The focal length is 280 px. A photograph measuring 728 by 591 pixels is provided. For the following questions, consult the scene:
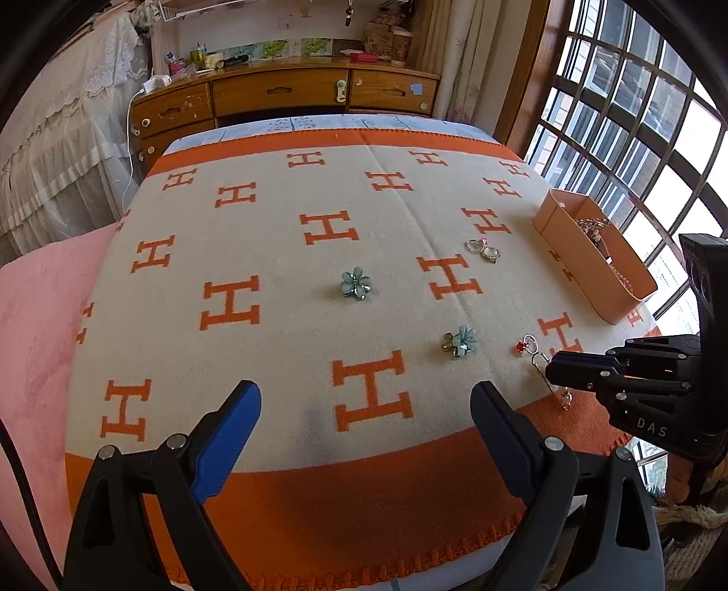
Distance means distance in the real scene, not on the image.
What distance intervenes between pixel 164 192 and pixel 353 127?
319 millimetres

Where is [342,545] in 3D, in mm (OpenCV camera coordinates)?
(-10, 126, 109)

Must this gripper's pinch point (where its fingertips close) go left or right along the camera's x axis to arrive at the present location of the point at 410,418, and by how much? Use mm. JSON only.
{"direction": "right", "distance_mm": 29}

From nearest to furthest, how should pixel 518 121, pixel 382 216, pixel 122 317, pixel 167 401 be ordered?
pixel 167 401, pixel 122 317, pixel 382 216, pixel 518 121

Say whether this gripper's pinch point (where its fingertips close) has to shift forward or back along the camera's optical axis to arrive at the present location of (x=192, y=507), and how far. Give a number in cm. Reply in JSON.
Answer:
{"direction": "back", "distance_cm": 8.6}

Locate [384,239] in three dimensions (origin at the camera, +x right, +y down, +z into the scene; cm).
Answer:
(1.9, -6.0, 24.0)

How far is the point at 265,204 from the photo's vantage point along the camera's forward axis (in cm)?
25.6

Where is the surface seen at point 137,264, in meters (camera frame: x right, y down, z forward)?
(-0.213, -0.042, 0.200)

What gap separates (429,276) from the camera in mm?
220

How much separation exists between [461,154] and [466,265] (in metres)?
0.274

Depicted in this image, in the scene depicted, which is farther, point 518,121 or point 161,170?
point 518,121

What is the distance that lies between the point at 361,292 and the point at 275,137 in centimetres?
33.1

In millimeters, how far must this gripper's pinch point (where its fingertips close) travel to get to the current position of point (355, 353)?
46

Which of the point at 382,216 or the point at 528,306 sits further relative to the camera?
the point at 382,216

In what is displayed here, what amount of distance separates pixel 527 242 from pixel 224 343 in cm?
30.9

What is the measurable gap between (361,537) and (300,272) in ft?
0.604

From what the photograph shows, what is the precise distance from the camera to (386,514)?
12.1 cm

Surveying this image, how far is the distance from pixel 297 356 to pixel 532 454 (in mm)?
142

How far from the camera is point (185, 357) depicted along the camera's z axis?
16.0 cm

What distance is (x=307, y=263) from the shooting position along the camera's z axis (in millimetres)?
215

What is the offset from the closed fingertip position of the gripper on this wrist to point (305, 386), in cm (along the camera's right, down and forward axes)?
(-3.4, 1.2, 3.0)

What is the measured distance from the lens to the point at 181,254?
0.692 ft

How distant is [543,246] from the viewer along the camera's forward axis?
10.63 inches

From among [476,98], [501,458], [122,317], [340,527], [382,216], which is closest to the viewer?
[501,458]

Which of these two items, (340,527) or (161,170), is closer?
(340,527)

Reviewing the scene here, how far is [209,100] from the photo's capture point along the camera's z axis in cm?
67.4

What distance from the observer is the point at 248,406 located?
0.101m
